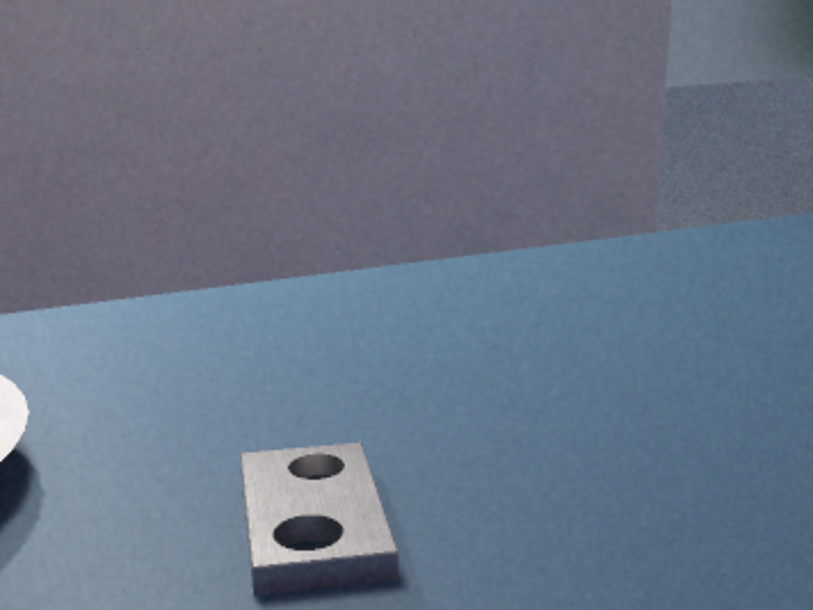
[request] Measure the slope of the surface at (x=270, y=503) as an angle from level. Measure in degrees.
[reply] about 0°
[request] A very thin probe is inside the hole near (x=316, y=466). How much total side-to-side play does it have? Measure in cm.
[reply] about 1.7 cm
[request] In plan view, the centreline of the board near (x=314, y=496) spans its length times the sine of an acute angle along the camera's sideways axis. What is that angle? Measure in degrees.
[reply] about 10°
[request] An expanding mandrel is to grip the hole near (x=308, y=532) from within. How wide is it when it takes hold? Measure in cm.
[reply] about 1.9 cm
